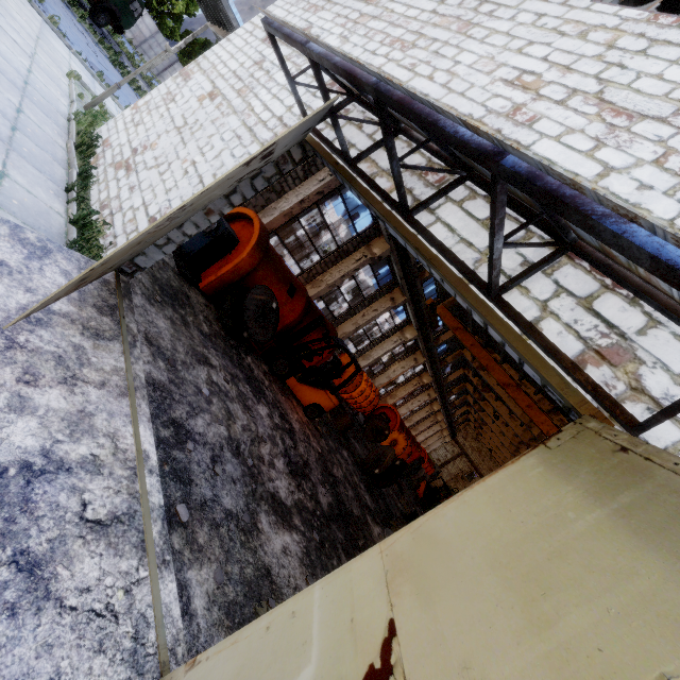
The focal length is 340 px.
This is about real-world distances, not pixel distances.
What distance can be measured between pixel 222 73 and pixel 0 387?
840 centimetres

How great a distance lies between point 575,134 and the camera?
147 inches

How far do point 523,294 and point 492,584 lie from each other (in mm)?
2331

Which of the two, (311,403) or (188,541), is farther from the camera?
(311,403)

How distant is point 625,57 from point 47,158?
31.6ft

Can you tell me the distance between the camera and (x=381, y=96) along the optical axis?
272 centimetres

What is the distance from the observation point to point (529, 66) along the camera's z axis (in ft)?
14.8

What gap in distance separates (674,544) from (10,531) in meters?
4.14

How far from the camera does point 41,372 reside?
3.58m

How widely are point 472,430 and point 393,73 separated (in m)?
54.7

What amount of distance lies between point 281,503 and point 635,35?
863cm

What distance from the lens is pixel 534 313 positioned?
3004 millimetres

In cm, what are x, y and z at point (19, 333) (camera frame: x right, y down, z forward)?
(-347, -7, 368)

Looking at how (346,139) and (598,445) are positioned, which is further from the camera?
(346,139)

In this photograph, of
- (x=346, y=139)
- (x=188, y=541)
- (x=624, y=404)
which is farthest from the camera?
(x=346, y=139)

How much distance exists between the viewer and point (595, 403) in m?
2.55

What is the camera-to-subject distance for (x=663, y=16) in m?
4.09

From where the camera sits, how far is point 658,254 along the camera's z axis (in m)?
1.42

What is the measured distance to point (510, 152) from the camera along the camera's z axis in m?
1.91

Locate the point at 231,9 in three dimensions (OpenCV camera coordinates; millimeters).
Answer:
(-6887, -20929, 21500)

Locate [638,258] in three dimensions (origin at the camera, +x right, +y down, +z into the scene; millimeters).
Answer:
(1322, -360, 1508)

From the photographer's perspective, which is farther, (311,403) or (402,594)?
(311,403)

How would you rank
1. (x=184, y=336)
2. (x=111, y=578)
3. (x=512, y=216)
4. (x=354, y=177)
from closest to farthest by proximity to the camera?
(x=111, y=578), (x=512, y=216), (x=354, y=177), (x=184, y=336)
